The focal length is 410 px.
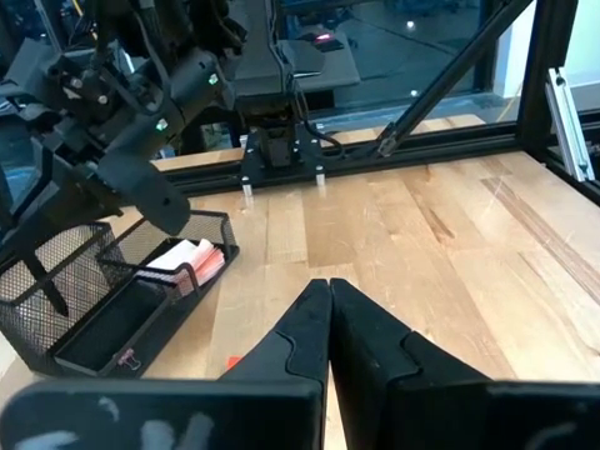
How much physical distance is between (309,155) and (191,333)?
0.335 m

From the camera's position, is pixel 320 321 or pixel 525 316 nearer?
pixel 320 321

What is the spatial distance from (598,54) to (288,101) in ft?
10.708

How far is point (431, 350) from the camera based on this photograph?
6.8 centimetres

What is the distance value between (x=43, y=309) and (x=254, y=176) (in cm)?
33.8

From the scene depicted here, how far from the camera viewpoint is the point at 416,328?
0.341 meters

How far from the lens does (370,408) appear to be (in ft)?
0.238

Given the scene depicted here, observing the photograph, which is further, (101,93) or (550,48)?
(550,48)

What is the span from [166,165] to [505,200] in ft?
1.750

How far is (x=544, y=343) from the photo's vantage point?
313mm

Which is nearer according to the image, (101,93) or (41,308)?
(101,93)

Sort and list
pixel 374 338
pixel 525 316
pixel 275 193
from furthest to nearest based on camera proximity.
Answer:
pixel 275 193, pixel 525 316, pixel 374 338

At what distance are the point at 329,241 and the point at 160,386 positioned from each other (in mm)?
432

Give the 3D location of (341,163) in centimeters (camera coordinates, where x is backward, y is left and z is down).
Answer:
(-59.8, -6.1, -9.1)

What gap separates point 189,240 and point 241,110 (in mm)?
188

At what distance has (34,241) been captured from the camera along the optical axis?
0.945ft

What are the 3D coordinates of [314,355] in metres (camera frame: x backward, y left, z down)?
(-0.065, -0.002, 0.021)

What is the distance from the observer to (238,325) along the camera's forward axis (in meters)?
0.369

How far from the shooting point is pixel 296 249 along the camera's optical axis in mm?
461

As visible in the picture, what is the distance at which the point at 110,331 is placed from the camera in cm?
35.8

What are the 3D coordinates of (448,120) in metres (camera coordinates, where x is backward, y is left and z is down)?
(-0.709, -0.256, -0.181)

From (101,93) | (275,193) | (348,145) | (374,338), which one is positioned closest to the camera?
(374,338)

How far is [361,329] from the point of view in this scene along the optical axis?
3.05 inches
